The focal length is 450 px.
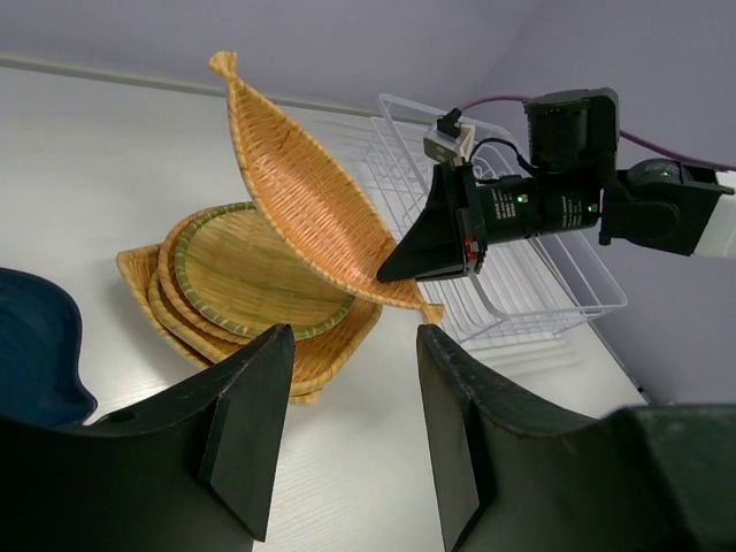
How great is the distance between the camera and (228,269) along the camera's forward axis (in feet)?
1.415

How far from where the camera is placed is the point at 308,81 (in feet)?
2.600

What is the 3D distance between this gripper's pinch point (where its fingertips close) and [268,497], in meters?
0.056

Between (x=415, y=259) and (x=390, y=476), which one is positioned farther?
(x=390, y=476)

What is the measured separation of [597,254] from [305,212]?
2.121ft

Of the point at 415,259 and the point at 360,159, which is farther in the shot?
the point at 360,159

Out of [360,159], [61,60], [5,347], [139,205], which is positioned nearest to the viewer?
[5,347]

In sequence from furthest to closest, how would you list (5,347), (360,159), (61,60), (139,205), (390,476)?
1. (360,159)
2. (61,60)
3. (139,205)
4. (390,476)
5. (5,347)

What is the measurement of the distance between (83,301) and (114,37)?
0.409 meters

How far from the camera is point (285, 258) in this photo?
1.543 feet

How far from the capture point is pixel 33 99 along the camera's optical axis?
51.1cm

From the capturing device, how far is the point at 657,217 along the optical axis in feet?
1.144

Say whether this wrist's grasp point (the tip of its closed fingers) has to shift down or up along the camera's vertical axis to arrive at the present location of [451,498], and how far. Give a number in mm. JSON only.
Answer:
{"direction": "down", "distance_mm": 28}

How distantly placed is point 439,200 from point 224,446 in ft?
1.142

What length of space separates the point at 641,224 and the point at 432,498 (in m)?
0.320

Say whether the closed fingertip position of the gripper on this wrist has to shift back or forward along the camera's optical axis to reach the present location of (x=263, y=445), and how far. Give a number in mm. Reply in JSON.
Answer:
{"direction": "back", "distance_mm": 39}

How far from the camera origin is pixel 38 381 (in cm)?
33.3

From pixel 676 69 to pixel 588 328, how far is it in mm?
437

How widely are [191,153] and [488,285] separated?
474 mm

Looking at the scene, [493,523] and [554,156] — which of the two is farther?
[554,156]

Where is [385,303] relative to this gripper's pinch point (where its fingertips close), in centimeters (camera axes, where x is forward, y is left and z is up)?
(24.1, -1.8, -0.1)

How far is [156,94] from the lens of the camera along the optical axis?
0.615 metres

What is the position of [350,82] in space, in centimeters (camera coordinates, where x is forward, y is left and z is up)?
(83.3, 3.9, 37.2)

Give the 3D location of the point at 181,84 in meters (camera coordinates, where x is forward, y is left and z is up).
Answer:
(0.682, 0.291, 0.303)

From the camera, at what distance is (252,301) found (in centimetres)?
41.6

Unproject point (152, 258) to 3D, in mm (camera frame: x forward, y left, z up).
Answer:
(417, 204, 23)

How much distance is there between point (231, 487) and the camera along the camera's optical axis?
0.086 meters
